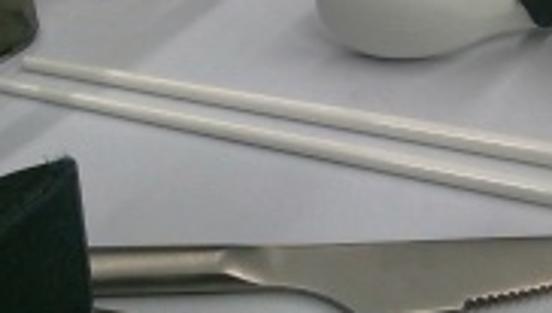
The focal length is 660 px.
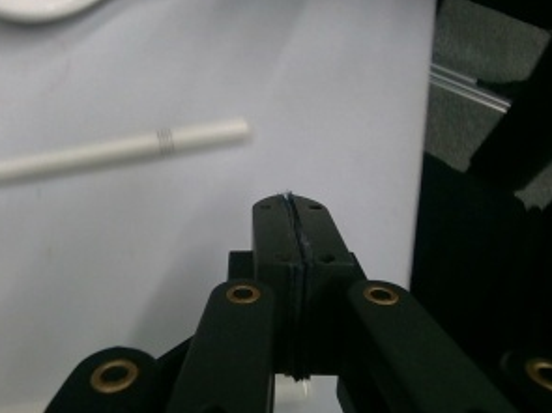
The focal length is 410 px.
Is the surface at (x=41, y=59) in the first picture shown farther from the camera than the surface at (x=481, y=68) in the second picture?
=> no
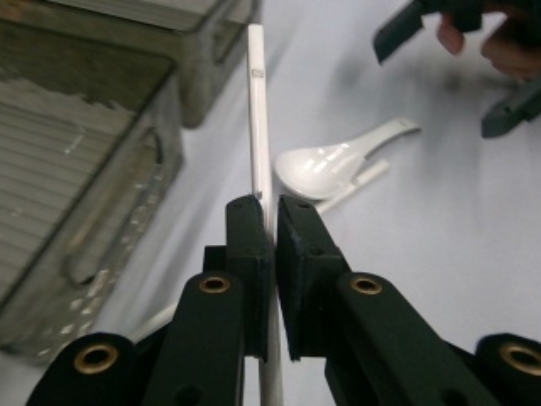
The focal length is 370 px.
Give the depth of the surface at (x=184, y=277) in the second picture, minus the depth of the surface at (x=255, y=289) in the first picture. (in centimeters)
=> -3.5
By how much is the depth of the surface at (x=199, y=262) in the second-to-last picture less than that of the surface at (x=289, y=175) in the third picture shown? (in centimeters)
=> 10.8
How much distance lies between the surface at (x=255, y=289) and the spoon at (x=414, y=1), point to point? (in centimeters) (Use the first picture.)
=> 10.7
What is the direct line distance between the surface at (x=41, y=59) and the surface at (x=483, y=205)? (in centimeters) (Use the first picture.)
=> 14.4
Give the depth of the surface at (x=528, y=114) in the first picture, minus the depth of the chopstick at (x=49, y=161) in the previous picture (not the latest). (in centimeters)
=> 7.7
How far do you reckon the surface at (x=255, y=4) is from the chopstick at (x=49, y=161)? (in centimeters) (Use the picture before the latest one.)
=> 12.7
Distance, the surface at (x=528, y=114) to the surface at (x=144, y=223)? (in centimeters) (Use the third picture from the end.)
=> 13.0
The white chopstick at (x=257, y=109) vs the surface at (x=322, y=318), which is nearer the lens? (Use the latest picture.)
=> surface at (x=322, y=318)
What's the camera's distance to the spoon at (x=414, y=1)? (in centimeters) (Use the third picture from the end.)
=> 21.0
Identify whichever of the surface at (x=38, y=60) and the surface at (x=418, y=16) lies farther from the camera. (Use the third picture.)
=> surface at (x=418, y=16)
